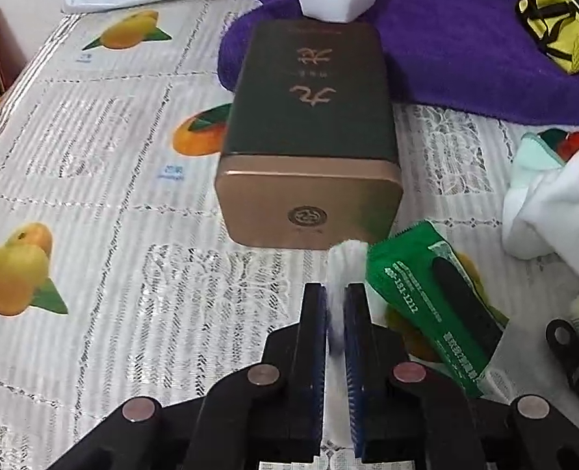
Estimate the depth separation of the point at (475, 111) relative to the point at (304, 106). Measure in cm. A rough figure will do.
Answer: approx. 8 cm
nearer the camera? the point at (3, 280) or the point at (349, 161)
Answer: the point at (349, 161)
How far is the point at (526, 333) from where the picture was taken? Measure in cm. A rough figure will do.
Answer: approx. 18 cm
